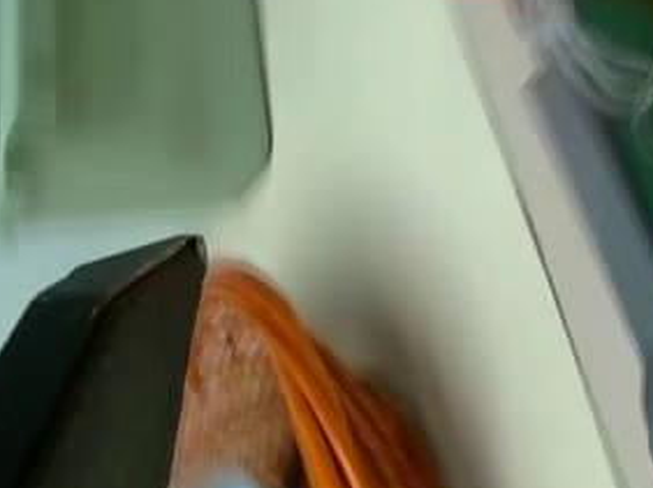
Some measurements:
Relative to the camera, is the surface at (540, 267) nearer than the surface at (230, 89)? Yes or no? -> Yes.
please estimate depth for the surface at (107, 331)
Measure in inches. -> 3 inches.
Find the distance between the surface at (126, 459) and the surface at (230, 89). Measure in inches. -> 18 inches.
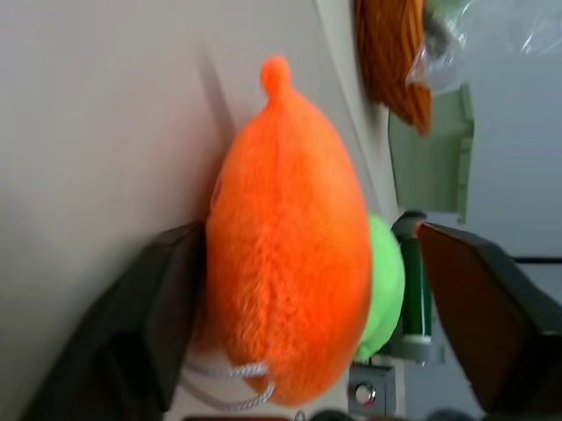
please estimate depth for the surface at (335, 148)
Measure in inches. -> 4 inches.
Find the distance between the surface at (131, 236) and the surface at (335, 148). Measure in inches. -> 2 inches.
